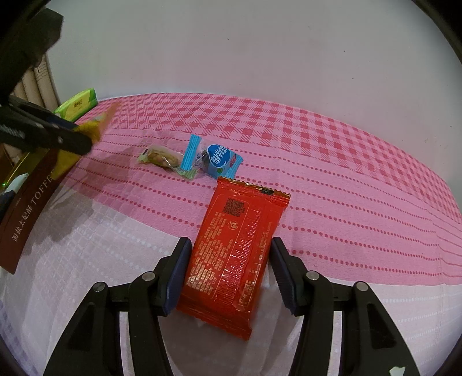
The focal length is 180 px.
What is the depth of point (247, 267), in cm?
10.1
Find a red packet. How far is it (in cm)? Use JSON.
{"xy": [228, 260], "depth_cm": 10.3}
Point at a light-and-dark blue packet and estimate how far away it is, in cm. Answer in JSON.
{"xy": [215, 158], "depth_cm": 15.4}
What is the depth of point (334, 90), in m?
0.23
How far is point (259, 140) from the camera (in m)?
0.21
